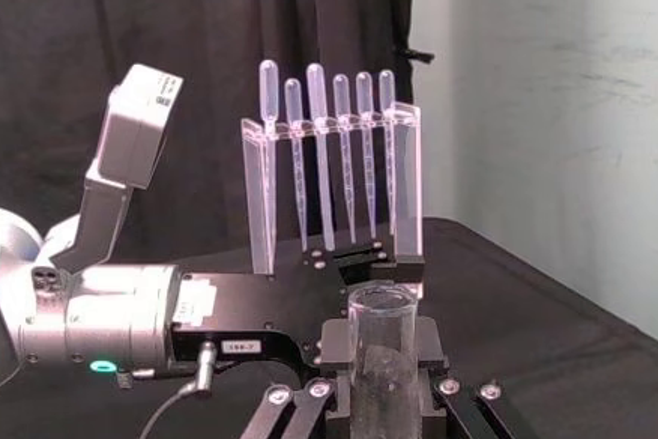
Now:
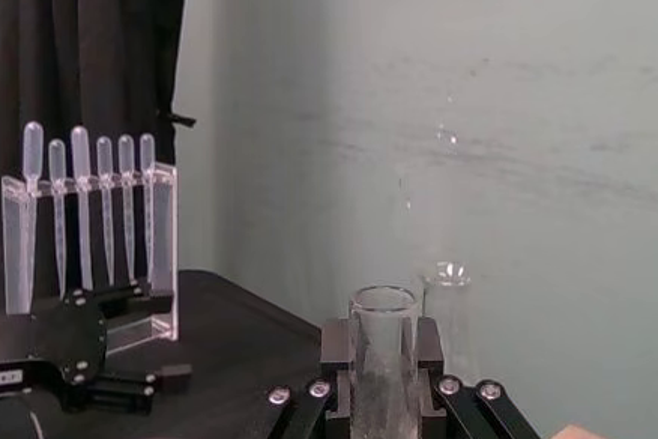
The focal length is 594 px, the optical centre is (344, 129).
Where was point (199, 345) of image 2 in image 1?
[449, 306]
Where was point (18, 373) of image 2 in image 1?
[256, 343]
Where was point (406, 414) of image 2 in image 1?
moved
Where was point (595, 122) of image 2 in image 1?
out of view
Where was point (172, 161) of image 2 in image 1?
[410, 100]
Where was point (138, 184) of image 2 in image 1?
[378, 126]
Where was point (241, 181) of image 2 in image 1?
[482, 120]
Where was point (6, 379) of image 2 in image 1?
[245, 348]
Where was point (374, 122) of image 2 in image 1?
[654, 49]
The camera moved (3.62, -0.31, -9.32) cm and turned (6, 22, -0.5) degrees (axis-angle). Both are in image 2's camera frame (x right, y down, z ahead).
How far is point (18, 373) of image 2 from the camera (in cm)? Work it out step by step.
Match in image 1: (256, 343)
Lens distortion: small
Without the rotation = (256, 343) rotated by (-6, -22, 0.5) degrees = (-20, 455)
Disparity in y = 455 - 373 = 82 px
Pixels from centre = 455 - 129 = 326 px
Depth = (focal length * move down - pixels from centre * move ahead) / disparity = (594 * (-0.31) - 326 * (-9.32)) / 82 = (-184.14 - (-3038.32)) / 82 = 2854.18 / 82 = 34.8 cm
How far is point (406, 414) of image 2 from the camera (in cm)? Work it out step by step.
Match in image 1: it moved, so can't triangulate
Estimated depth: about 14.8 cm
